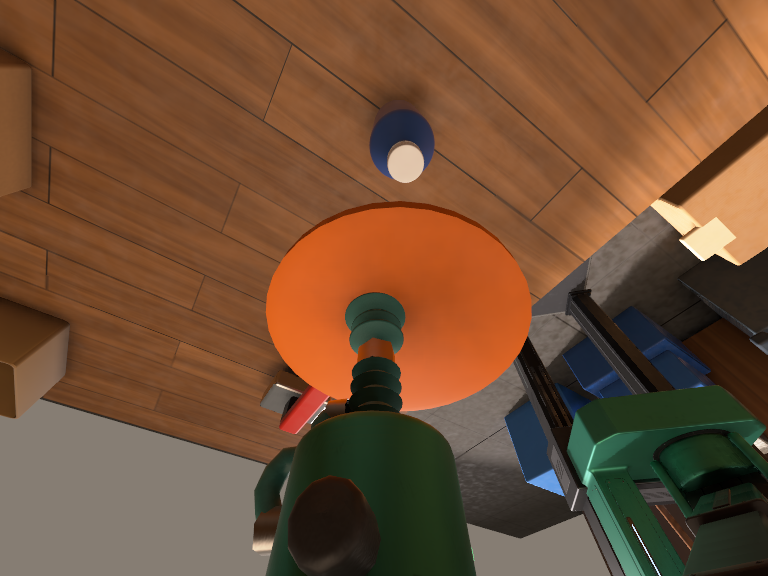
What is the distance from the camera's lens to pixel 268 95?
492 millimetres

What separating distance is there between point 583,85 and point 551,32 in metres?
0.094

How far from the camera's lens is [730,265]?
1.521 m

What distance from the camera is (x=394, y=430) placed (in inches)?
2.54

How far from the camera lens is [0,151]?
489 mm

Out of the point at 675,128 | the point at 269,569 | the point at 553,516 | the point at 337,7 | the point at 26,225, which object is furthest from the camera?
the point at 553,516

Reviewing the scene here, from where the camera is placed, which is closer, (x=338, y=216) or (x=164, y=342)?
(x=338, y=216)

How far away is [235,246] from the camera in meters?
0.644

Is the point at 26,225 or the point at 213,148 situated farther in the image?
the point at 26,225

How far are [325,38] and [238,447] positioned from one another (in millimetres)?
1208

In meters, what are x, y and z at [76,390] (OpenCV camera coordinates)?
(-0.913, 0.304, 0.918)

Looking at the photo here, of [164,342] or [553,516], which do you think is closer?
[164,342]

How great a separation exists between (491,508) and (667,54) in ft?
13.632

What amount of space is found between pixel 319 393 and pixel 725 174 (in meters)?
1.560

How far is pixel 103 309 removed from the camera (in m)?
0.742

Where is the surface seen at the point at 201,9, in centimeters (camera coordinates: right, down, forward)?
(-25.6, -39.1, 43.4)

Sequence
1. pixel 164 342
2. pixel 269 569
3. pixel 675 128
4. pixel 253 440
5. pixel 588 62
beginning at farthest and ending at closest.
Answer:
pixel 253 440
pixel 164 342
pixel 675 128
pixel 588 62
pixel 269 569

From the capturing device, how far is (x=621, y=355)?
1155 millimetres

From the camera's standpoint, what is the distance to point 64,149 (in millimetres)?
539

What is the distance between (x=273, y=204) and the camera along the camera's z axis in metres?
0.593

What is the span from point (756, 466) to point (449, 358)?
90.0 cm

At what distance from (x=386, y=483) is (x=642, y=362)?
141.2 cm

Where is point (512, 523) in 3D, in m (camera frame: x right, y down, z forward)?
(1.525, 2.796, 3.670)
